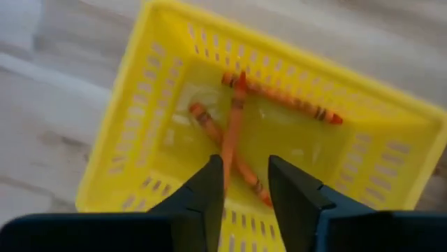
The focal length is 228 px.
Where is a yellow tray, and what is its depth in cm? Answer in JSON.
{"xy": [126, 168], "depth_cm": 13.6}
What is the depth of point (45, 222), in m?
0.035
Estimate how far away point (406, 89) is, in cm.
15.7
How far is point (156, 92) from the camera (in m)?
0.135
